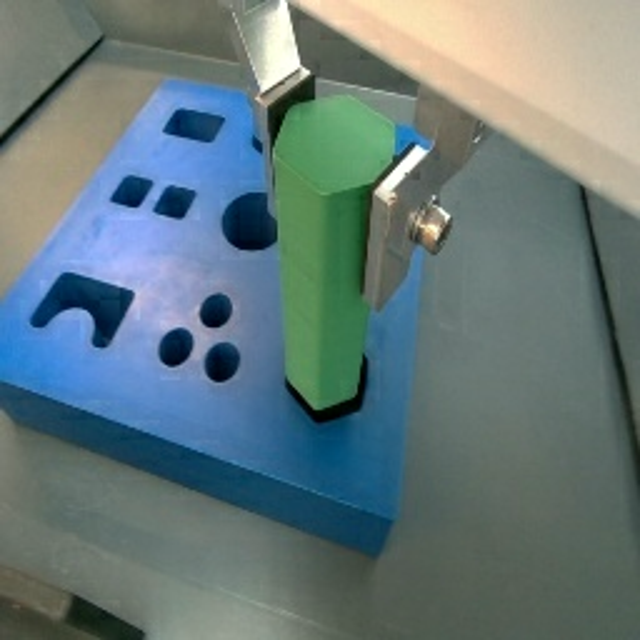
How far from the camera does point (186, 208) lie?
276 millimetres

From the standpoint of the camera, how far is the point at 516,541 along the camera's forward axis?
0.693 feet

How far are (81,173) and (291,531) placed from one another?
1.007 feet

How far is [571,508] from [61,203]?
16.18 inches

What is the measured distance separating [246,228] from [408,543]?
0.186m

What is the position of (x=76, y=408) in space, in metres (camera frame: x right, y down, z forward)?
(-0.117, 0.033, 0.192)

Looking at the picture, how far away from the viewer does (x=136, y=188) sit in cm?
27.7

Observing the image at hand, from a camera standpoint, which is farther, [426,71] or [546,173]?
[546,173]

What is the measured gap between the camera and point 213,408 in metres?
0.191

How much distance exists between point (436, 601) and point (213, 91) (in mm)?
317

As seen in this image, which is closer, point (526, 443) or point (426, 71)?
point (426, 71)

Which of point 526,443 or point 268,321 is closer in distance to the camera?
point 268,321

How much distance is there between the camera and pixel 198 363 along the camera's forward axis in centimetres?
20.2

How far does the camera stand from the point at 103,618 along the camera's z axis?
18.2cm

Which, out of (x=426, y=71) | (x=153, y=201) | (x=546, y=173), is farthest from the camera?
(x=546, y=173)

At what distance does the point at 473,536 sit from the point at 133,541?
184 mm

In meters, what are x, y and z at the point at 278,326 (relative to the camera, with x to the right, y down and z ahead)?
(-0.019, 0.003, 0.214)

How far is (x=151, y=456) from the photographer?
20.4cm

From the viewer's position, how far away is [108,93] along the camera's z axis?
1.363ft

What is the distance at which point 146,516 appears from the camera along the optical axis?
0.214 metres

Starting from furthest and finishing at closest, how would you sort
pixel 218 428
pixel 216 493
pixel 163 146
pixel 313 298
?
pixel 163 146, pixel 216 493, pixel 218 428, pixel 313 298

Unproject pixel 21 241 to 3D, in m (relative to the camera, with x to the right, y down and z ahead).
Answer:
(-0.235, -0.047, 0.311)

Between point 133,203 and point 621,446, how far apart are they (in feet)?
1.132
